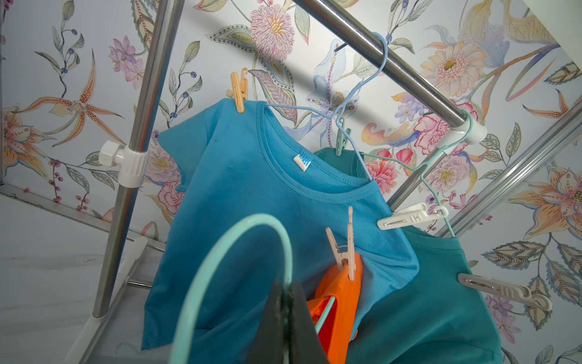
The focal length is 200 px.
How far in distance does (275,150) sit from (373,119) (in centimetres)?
33.6

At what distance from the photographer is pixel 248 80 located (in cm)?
46.1

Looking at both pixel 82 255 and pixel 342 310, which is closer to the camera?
pixel 342 310

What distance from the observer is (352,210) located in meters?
0.258

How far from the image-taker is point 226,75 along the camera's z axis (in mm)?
454

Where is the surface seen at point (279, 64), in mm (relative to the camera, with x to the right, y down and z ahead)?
(-20, -233, 450)

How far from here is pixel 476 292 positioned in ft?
0.805

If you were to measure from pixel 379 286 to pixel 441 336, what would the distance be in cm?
10.8

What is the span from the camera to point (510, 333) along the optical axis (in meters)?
0.472

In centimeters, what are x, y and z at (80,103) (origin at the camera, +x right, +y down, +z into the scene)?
(-47.6, -15.9, 46.6)

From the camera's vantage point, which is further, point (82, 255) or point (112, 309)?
point (82, 255)

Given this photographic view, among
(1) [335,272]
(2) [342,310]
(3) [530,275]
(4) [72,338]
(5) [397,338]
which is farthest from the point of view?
(3) [530,275]

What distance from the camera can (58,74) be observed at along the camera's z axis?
43.9cm

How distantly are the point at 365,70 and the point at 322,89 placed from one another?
0.103 metres

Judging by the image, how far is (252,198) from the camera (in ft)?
1.093

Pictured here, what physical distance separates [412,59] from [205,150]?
0.482 meters

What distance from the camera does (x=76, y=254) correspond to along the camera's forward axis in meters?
0.483

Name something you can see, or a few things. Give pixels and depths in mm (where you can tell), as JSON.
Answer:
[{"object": "pink clothespin", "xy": [346, 255], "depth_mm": 238}, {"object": "mint hanger", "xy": [253, 218]}]
